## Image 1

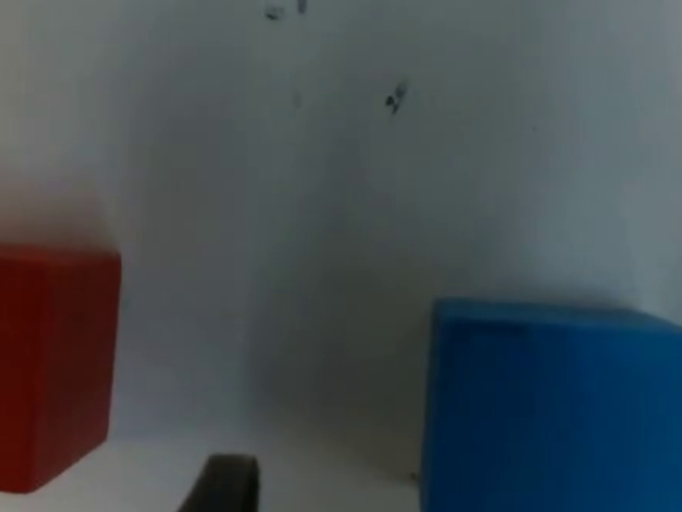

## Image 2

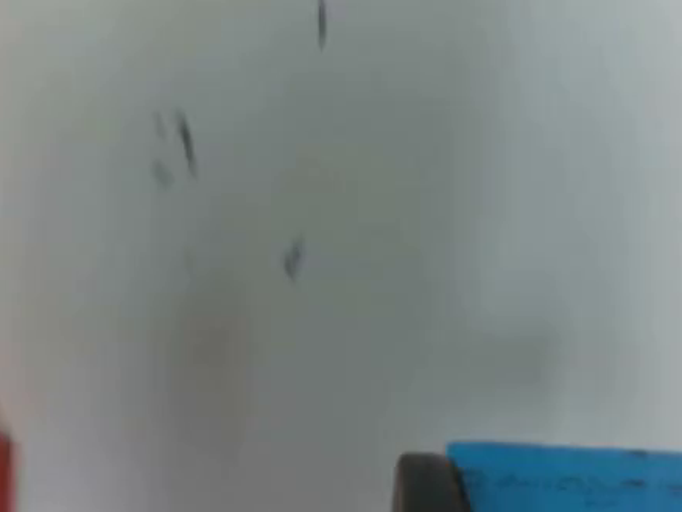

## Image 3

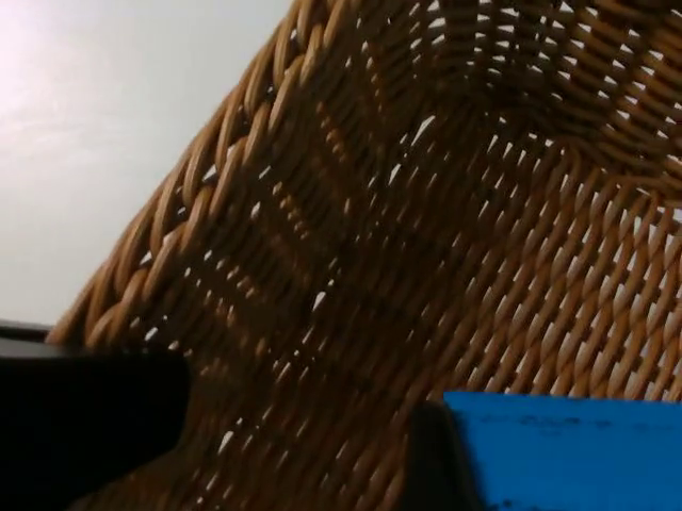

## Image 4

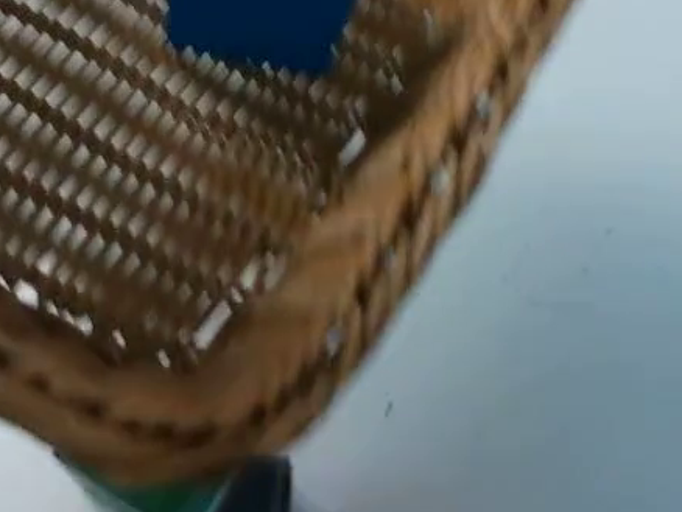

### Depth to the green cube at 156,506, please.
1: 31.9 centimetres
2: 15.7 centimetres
1

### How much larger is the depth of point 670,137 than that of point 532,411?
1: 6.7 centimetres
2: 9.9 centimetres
1

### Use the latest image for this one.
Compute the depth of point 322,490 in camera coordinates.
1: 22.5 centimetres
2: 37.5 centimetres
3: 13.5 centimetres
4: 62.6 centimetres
2

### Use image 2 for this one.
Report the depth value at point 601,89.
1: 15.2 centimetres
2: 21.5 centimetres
2

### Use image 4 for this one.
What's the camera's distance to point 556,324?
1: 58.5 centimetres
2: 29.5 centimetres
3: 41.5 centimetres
3

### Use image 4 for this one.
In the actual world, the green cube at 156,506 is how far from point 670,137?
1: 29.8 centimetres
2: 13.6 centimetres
1

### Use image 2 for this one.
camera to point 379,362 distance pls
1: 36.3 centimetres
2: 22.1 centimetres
2

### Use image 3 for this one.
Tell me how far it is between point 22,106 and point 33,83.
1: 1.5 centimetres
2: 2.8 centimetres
1

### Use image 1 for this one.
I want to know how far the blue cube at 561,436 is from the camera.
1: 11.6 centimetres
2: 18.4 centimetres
2

